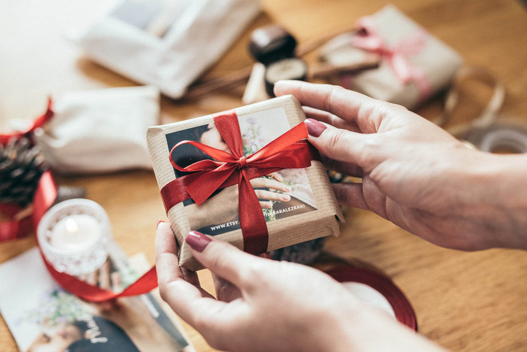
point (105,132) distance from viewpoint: 43.9cm.
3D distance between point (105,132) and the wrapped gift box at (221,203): 17.1cm.
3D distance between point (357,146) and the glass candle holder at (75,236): 22.5cm.
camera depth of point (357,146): 33.4cm.
